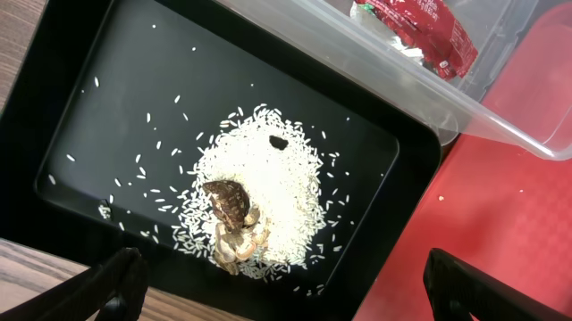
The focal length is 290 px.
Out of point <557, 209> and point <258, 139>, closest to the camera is point <258, 139>.
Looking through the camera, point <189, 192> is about 8.8 inches away.
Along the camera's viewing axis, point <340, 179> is 9.7 inches out.
